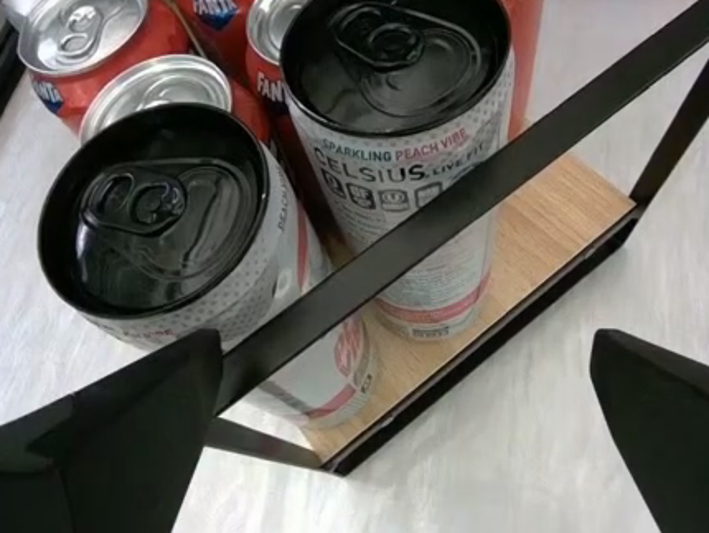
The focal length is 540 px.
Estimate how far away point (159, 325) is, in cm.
10.9
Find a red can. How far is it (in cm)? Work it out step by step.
Pixel: (177, 78)
Edge pixels: (97, 97), (257, 100)
Size in pixels = √((257 − 97)² + (100 − 97)²) = 160 px
Real size ≈ 5.6 cm
Depth = focal length × real size ÷ size in pixels = 540 × 5.6 ÷ 160 = 18.9 cm
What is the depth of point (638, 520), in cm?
24.3
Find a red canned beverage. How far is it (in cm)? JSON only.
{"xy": [101, 27], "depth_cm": 20.1}
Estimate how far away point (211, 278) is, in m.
0.11
